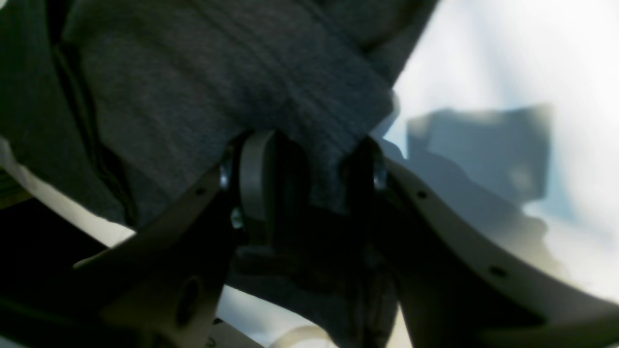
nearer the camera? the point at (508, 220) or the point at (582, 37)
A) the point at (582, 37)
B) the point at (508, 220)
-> A) the point at (582, 37)
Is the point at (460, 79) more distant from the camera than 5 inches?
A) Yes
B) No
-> B) No
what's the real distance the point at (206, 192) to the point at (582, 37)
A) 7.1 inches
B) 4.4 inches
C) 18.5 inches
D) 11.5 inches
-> B) 4.4 inches
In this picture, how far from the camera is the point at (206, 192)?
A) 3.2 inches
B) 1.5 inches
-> A) 3.2 inches
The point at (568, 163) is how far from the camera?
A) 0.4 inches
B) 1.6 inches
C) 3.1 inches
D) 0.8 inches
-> C) 3.1 inches
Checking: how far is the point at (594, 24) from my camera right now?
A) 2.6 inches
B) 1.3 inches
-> A) 2.6 inches
